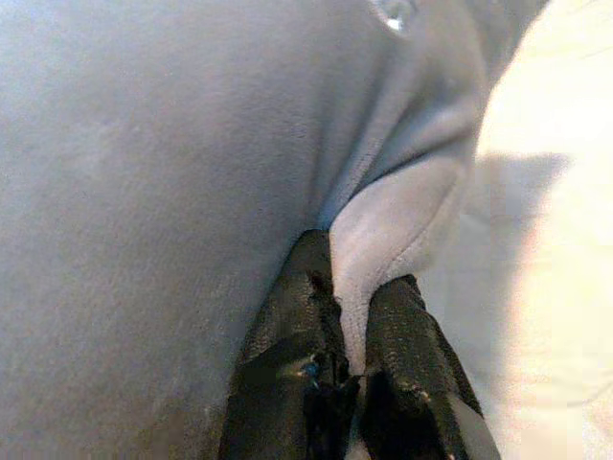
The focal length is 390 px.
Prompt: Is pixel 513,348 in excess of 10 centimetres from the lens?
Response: Yes.

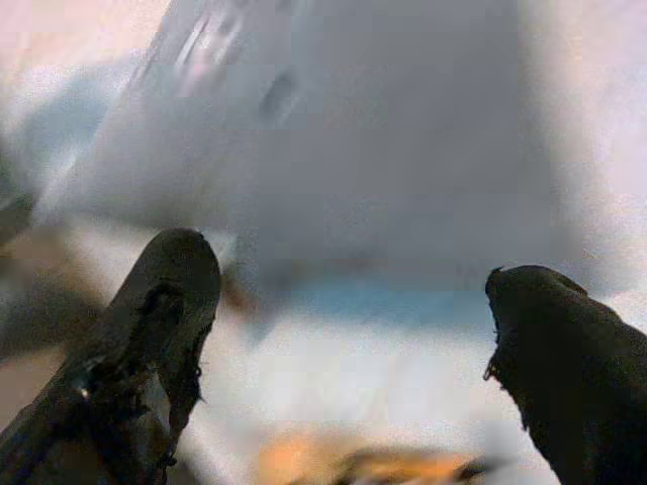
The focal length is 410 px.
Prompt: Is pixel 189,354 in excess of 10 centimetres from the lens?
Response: No.

